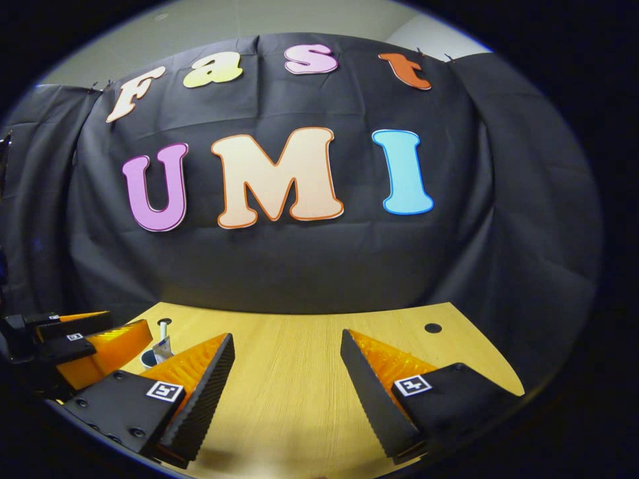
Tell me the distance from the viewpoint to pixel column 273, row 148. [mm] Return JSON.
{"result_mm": 535}

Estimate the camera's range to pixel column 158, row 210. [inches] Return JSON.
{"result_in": 22.3}

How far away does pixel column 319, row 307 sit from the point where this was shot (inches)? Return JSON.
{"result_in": 25.8}

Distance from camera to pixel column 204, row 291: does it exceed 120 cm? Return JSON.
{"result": false}

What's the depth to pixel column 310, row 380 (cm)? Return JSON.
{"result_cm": 39.5}

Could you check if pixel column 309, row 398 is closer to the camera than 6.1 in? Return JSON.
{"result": false}

